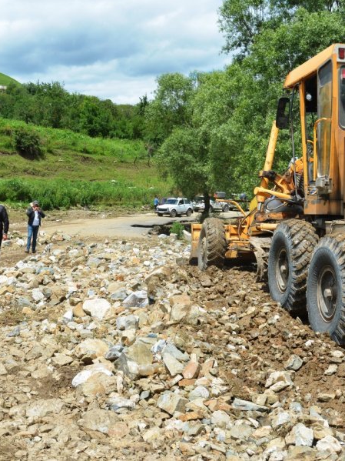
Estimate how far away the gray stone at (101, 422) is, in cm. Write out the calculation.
Edges: (82, 414), (115, 423)
Real size: about 27.7 cm
Size in pixels = sqrt((115 - 82)^2 + (423 - 414)^2) = 34 px
Focal length: about 600 px
Distance = focal length * real size / size in pixels = 600 * 27.7 / 34 = 488.8 cm
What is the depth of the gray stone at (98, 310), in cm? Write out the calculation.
Edges: (81, 307), (111, 307)
Real size: about 38.3 cm
Size in pixels = 111 - 81 = 30 px
Distance = focal length * real size / size in pixels = 600 * 38.3 / 30 = 766.0 cm
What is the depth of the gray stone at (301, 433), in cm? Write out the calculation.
Edges: (285, 437), (314, 436)
Real size: about 20.8 cm
Size in pixels = sqrt((314 - 285)^2 + (437 - 436)^2) = 29 px
Distance = focal length * real size / size in pixels = 600 * 20.8 / 29 = 430.3 cm
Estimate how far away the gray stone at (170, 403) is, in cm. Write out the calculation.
Edges: (157, 400), (185, 410)
Real size: about 24.9 cm
Size in pixels = sqrt((185 - 157)^2 + (410 - 400)^2) = 30 px
Distance = focal length * real size / size in pixels = 600 * 24.9 / 30 = 498.0 cm
